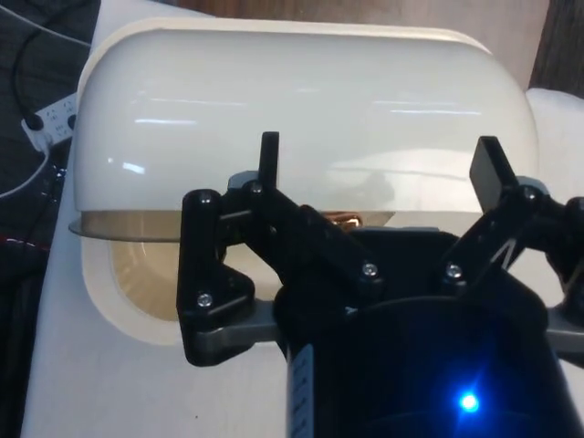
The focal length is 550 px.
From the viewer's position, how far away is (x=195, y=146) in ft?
1.052

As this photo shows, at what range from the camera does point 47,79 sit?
1369mm

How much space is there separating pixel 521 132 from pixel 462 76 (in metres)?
0.051

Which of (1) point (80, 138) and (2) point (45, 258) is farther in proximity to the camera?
(2) point (45, 258)

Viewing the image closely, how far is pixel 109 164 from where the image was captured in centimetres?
32.2

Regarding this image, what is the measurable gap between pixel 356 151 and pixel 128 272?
0.271 metres

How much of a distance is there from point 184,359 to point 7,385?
0.940 m

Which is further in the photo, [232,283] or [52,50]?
[52,50]

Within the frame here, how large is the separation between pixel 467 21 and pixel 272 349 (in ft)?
1.367

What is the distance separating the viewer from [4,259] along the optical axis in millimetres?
1383

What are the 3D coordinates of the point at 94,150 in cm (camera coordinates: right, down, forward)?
(-11.6, -4.6, 32.5)

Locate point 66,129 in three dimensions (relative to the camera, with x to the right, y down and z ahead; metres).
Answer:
(-0.555, -0.243, 1.364)

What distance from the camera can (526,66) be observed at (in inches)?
23.68

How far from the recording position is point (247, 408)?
628 mm

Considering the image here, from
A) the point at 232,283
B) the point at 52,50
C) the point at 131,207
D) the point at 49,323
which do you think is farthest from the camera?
the point at 52,50

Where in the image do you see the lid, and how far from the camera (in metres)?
[301, 101], 0.327 metres

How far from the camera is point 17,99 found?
4.466 feet

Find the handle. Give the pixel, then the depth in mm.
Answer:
[345, 219], 323 mm

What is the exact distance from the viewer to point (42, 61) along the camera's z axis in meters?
1.366
